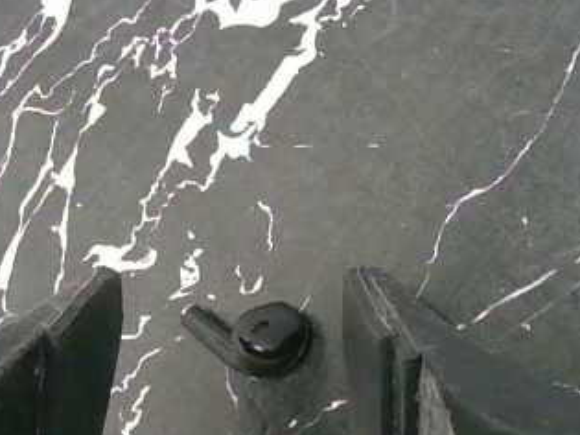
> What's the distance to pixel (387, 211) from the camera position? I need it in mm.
Looks like 160 mm.
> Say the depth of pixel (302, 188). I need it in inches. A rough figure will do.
Approximately 7 in.
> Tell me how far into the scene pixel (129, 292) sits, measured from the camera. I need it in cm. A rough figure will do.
Looks like 19 cm.
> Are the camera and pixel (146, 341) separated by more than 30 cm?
nope
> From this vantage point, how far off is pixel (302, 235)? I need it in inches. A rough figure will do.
7 in or so.
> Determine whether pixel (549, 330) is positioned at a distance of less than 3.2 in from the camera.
nope
